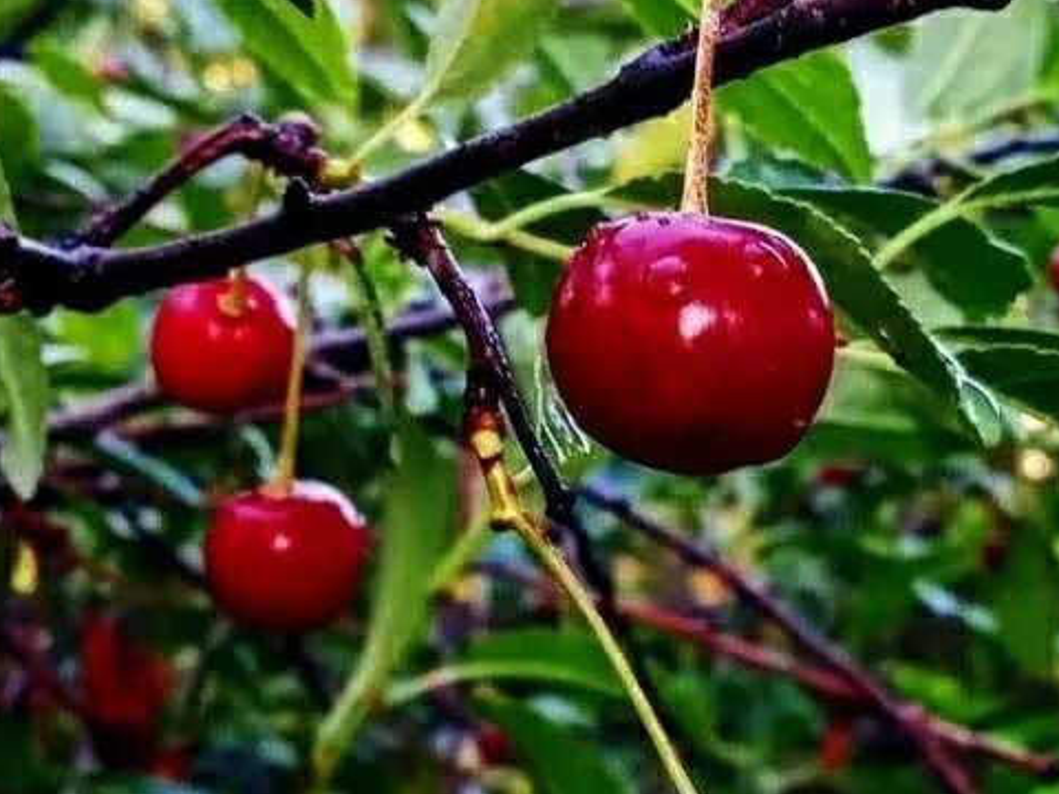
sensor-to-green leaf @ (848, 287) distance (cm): 17.9
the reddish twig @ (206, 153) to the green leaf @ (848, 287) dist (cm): 4.8
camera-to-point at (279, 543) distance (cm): 24.6
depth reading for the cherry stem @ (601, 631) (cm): 17.0
